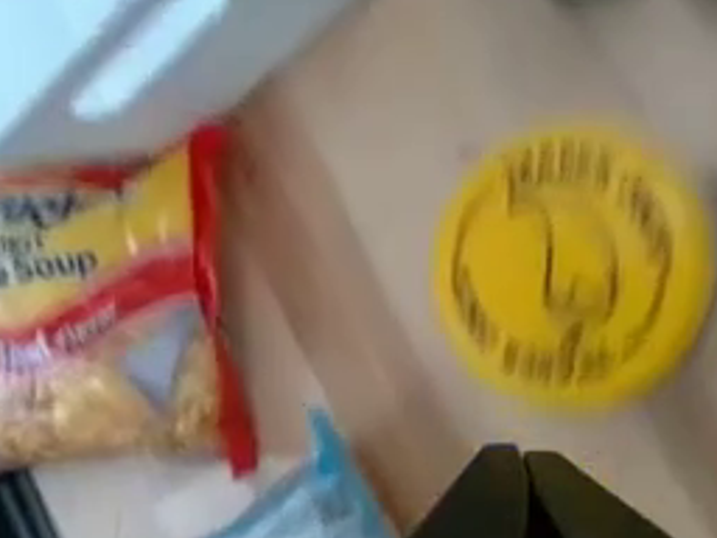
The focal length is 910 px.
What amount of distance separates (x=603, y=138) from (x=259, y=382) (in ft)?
0.631

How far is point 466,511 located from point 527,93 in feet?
0.660

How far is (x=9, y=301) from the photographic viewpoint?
0.311 meters

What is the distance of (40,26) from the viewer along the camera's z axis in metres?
0.338

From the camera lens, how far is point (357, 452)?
0.296 m

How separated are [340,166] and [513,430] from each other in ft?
0.331

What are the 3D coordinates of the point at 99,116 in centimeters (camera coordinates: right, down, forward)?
(-7.2, -4.2, 26.4)

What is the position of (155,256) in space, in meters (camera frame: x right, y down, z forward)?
(-0.065, -0.003, 0.301)

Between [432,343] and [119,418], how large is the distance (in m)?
0.108

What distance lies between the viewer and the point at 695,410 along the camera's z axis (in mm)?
240

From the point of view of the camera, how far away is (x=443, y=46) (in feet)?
0.915

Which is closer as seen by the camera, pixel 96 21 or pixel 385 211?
pixel 96 21

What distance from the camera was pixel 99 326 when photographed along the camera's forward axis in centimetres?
30.4

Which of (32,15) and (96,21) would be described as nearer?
(96,21)

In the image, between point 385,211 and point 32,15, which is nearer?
point 385,211

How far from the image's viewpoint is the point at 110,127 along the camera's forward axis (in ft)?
0.910

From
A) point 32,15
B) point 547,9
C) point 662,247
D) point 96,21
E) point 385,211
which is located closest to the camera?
point 662,247

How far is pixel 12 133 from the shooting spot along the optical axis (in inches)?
10.26

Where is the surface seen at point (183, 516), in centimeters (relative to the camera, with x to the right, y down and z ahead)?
(-6.3, 9.1, 33.3)

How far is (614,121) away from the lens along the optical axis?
252 mm

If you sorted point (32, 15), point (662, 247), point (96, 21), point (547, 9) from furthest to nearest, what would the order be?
1. point (32, 15)
2. point (547, 9)
3. point (96, 21)
4. point (662, 247)

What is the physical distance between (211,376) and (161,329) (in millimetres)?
22

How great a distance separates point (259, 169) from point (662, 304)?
19.5 centimetres
